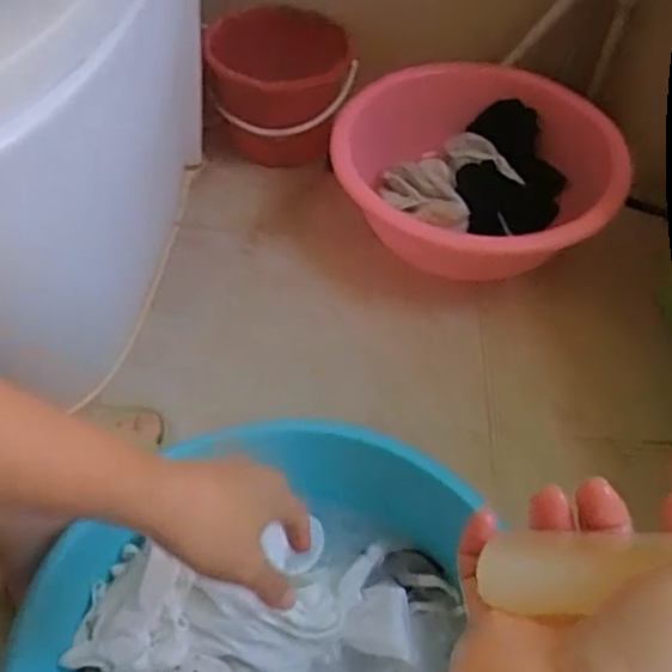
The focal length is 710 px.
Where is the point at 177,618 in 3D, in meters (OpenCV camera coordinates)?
(-0.127, 0.226, 0.569)

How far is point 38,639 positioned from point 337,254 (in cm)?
62.1

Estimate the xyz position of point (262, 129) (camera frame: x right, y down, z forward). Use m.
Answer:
(-0.105, -0.294, 1.015)

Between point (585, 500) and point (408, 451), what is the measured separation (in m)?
0.363

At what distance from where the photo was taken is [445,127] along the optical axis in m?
1.036

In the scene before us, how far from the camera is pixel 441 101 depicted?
1.021 metres

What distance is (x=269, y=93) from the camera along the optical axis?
99.6cm

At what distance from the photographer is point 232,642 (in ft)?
1.831

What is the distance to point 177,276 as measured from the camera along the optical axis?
975mm

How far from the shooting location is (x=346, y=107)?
999 mm

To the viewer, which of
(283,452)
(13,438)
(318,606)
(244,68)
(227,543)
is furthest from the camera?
(244,68)

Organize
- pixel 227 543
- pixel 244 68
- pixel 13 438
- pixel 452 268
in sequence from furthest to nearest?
pixel 244 68 > pixel 452 268 > pixel 227 543 > pixel 13 438

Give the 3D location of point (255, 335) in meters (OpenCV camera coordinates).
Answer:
(-0.104, -0.001, 0.918)

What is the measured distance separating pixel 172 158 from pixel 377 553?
0.565 meters

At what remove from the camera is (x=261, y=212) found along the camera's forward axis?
1.046 m

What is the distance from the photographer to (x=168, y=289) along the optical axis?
0.957 meters

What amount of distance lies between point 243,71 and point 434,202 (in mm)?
324

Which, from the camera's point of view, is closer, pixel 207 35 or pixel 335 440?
pixel 335 440

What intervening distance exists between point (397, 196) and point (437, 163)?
0.262 ft

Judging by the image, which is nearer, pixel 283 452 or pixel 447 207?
pixel 283 452

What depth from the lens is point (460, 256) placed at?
848 mm

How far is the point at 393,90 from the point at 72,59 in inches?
23.56

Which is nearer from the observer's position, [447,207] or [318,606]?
[318,606]
